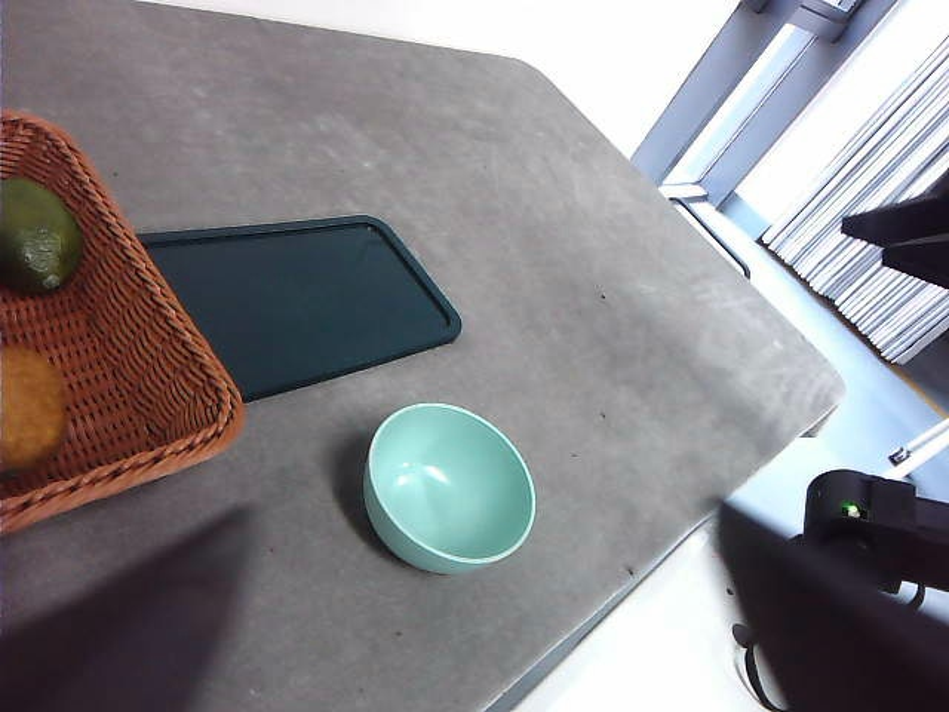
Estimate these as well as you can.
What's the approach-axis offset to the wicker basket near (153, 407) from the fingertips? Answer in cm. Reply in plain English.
For the fingertips to be even with the wicker basket, the arm must advance 27 centimeters.
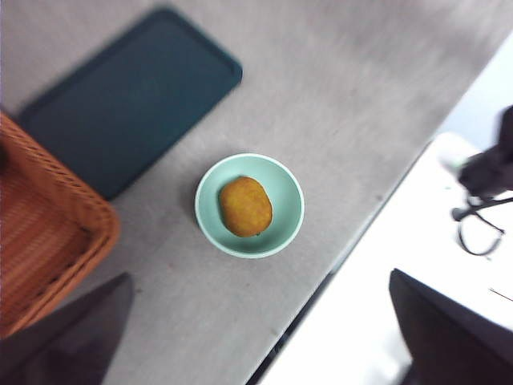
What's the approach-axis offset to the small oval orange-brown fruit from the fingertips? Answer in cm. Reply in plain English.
For the fingertips to be even with the small oval orange-brown fruit, the arm must advance 27 centimeters.
